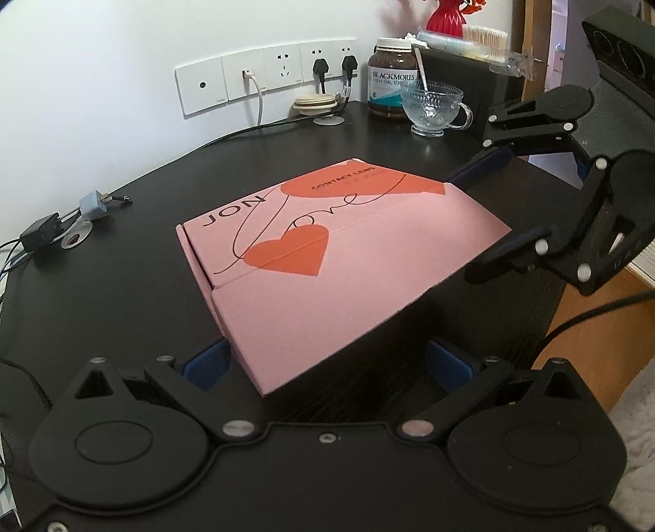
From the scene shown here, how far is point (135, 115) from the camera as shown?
15.08 inches

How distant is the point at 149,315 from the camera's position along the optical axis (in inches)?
9.02

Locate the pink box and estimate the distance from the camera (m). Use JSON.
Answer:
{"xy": [327, 262], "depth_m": 0.147}

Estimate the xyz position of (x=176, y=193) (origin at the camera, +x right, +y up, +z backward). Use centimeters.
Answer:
(-20.7, 9.8, -37.6)

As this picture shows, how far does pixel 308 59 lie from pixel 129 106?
1.202 ft

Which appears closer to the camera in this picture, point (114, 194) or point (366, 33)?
point (114, 194)

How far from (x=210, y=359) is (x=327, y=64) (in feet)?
2.092

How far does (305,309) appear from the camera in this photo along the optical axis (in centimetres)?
12.8

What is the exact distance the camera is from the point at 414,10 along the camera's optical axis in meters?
0.610

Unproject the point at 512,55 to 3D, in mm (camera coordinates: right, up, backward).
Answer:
(380, 430, -429)

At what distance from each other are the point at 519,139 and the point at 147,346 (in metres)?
0.312

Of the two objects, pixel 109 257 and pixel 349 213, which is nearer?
pixel 349 213

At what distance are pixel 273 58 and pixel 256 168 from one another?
0.273 metres

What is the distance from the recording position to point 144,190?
394 millimetres

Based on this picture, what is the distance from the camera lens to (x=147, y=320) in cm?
22.5

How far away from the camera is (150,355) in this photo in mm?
202

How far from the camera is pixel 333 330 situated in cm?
12.1

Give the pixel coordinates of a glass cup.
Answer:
(433, 109)
